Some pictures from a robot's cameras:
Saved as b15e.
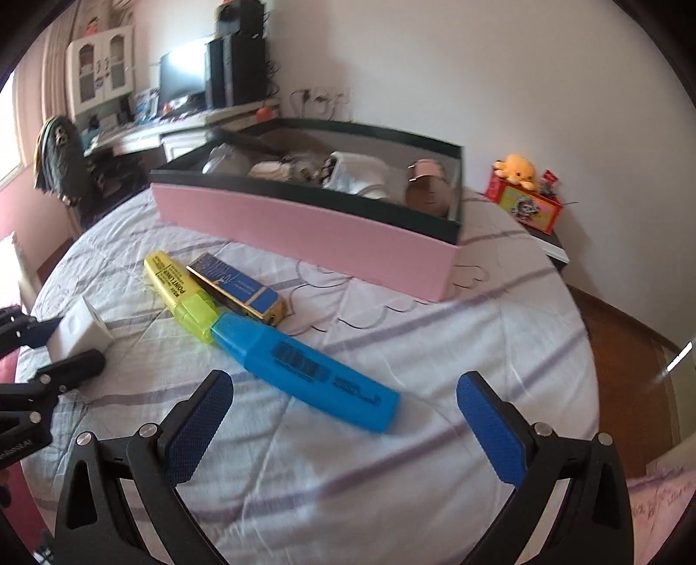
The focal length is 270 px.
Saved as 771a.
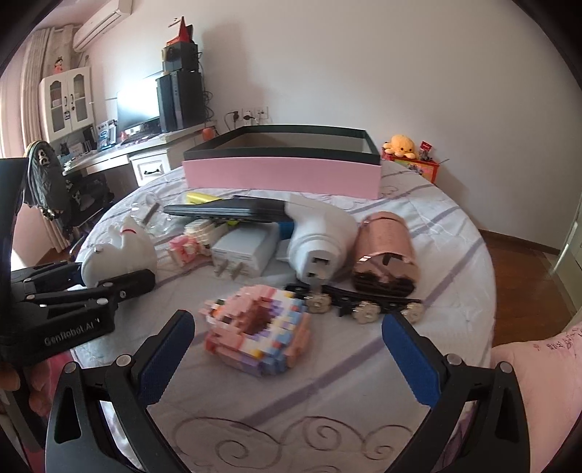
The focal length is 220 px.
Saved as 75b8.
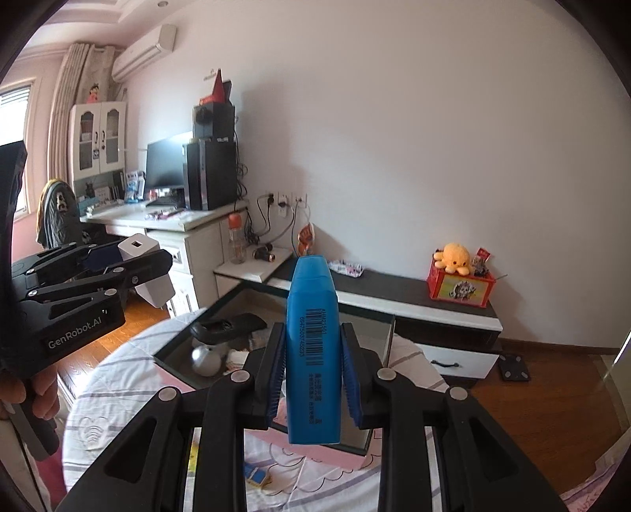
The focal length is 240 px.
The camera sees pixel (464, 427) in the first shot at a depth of 10.9 cm.
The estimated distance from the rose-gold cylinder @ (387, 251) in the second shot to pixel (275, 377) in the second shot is 9.5 cm.
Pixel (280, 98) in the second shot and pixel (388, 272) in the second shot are 139.9 cm apart.
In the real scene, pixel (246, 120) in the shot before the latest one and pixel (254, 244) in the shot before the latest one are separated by 140.2 cm, point to point.
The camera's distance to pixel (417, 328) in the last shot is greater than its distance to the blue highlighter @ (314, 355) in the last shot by 91.4 cm.
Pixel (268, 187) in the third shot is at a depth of 134.7 cm.
